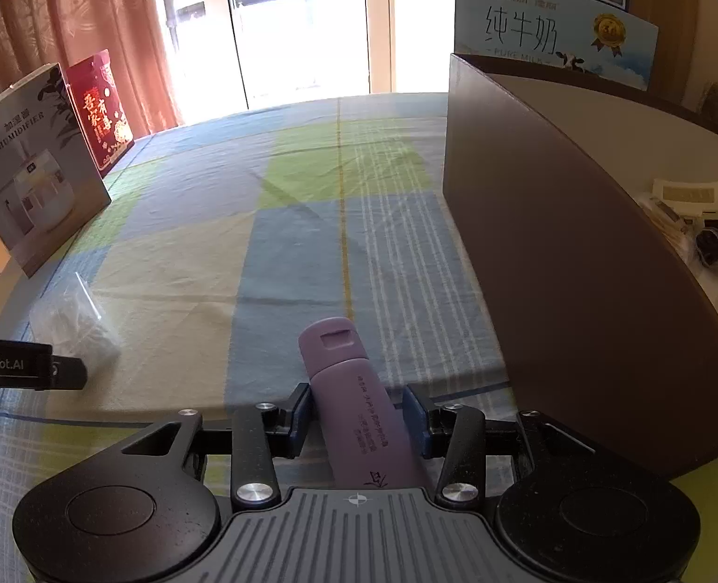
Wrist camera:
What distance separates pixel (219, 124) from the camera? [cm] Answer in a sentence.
The distance between the lens and pixel (219, 124) is 43.1 centimetres.
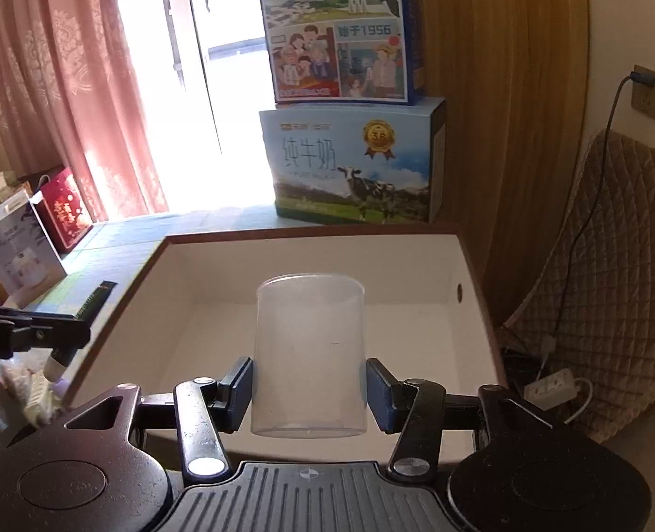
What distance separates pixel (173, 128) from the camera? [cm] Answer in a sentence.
The distance between the lens and pixel (173, 128) is 146.3 centimetres.
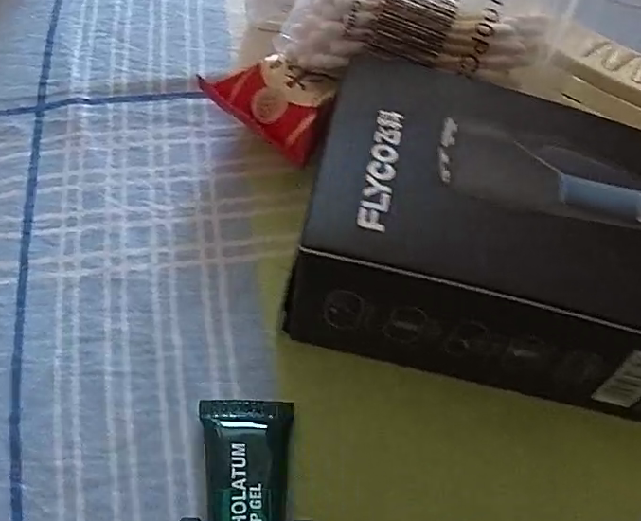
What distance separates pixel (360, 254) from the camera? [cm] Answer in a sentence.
The distance between the lens and pixel (360, 254) is 16.6 centimetres.
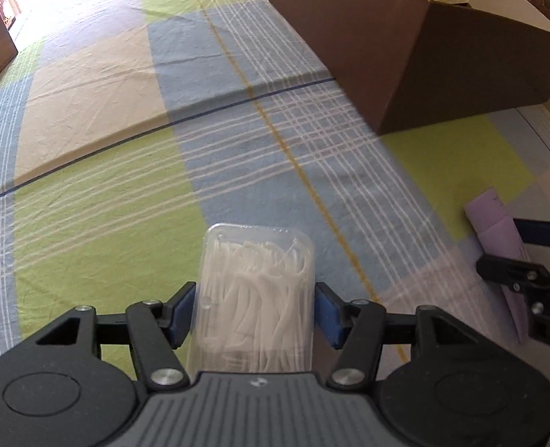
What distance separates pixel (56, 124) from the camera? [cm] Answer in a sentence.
The distance between the lens and pixel (56, 124) is 21.5 centimetres.
